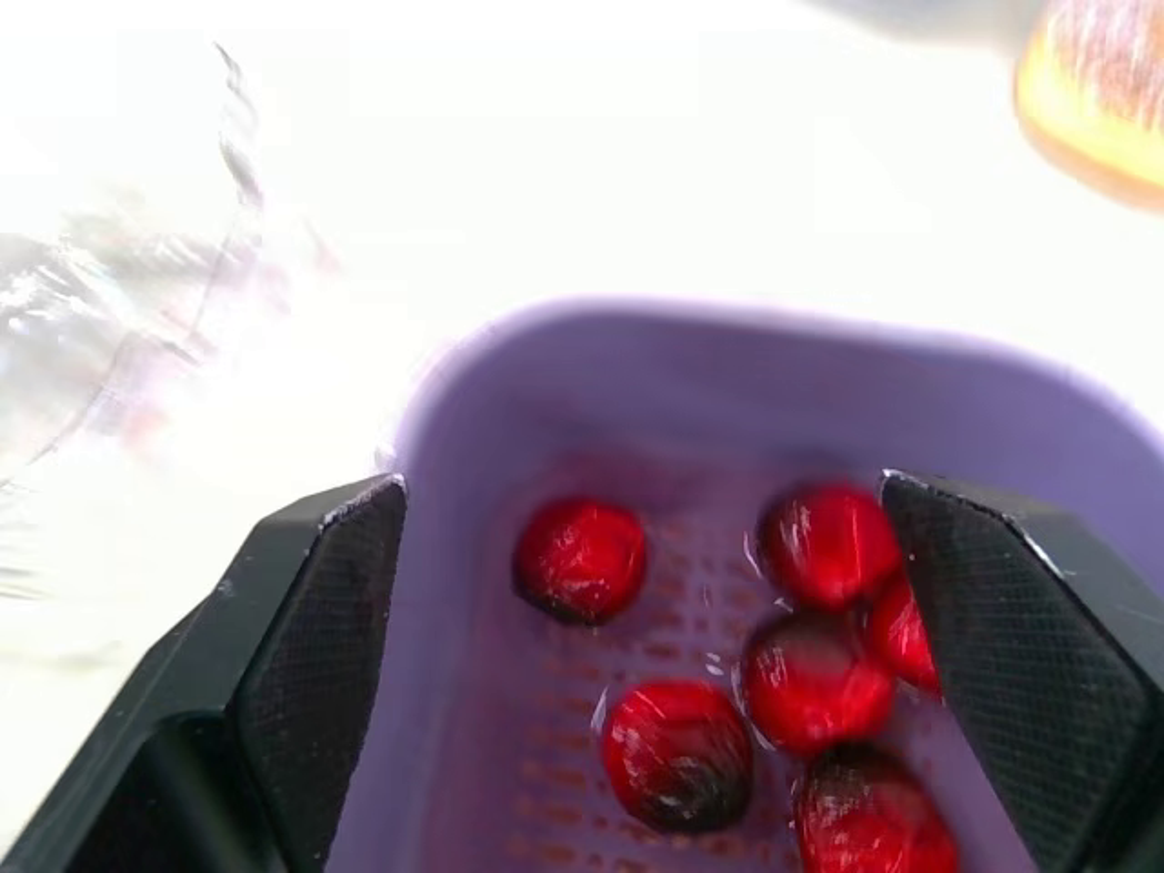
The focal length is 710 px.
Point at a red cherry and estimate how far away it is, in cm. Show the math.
Location: (677, 744)
Opposite edges: (602, 756), (752, 756)
Size in pixels = 752 − 602 = 150 px
Physical size ≈ 3.2 cm
Depth = focal length × physical size / size in pixels = 710 × 3.2 / 150 = 15.1 cm
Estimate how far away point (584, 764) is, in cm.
16.1
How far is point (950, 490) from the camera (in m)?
0.087
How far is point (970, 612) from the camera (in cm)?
7.9
